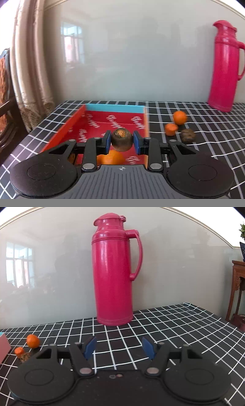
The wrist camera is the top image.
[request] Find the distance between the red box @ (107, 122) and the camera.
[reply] The distance between the camera and the red box @ (107, 122) comes out to 12.6 inches.
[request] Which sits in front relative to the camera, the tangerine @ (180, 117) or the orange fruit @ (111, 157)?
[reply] Of the tangerine @ (180, 117) and the orange fruit @ (111, 157), the one in front from the camera's view is the orange fruit.
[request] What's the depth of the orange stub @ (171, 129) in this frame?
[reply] Judging by eye, the orange stub @ (171, 129) is 9.9 inches from the camera.
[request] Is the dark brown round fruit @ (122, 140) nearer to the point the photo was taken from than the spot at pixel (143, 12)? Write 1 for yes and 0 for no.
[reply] 1
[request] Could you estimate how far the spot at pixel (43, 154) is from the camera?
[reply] The camera is separated from the spot at pixel (43, 154) by 2.5 inches.
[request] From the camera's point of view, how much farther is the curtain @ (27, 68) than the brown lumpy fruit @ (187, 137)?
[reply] How much farther the curtain @ (27, 68) is than the brown lumpy fruit @ (187, 137) from the camera: 6.1 inches.
